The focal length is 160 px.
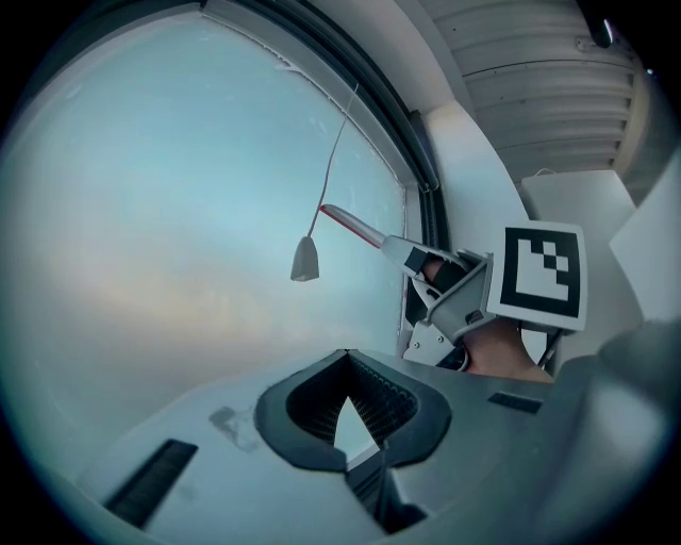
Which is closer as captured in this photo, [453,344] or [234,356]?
[453,344]

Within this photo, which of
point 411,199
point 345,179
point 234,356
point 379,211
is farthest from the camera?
point 411,199

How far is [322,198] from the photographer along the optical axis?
22.5 centimetres

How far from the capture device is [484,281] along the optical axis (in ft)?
0.27

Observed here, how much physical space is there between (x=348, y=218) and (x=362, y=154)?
23.3 cm

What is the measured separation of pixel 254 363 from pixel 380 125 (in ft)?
1.58

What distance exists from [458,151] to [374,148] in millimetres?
436

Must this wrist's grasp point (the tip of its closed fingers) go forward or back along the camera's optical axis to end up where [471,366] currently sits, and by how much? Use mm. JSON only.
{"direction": "back", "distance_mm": 19}

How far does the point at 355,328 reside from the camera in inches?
10.19

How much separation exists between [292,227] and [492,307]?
47.9cm

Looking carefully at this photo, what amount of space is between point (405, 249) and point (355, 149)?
11.77 inches

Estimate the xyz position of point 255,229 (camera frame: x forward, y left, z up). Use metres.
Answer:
(0.154, 0.093, 0.045)

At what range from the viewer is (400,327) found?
0.38 meters

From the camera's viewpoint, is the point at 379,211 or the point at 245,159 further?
the point at 379,211

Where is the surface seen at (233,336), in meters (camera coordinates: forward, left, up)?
(0.129, 0.104, -0.061)

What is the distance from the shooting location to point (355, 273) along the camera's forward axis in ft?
0.89

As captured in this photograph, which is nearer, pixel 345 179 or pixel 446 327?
pixel 446 327

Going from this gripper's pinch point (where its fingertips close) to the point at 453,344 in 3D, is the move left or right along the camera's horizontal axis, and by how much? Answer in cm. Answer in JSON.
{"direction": "right", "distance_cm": 6.5}

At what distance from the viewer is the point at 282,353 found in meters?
0.16

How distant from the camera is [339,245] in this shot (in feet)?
0.81

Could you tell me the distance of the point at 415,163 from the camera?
1.233 ft

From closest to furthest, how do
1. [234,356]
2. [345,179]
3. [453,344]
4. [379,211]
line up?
[453,344]
[234,356]
[345,179]
[379,211]

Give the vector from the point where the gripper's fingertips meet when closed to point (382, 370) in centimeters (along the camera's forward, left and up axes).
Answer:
(-3.5, -1.2, 0.2)

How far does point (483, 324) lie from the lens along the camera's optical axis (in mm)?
75

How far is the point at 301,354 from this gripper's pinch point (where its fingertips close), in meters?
0.10

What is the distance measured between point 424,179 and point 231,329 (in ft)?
1.87

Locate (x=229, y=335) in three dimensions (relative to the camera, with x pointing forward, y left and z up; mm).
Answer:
(126, 107, -59)
